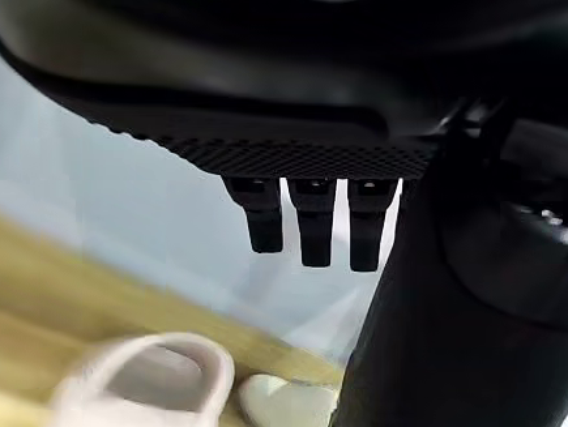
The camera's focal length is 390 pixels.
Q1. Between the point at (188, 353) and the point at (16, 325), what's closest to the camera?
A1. The point at (188, 353), I think.

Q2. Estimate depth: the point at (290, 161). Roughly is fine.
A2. Somewhere near 76 mm.

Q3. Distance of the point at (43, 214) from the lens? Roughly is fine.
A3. About 445 mm from the camera.

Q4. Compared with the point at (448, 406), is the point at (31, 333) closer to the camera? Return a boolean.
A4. false

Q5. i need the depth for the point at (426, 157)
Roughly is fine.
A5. 63 mm or so.

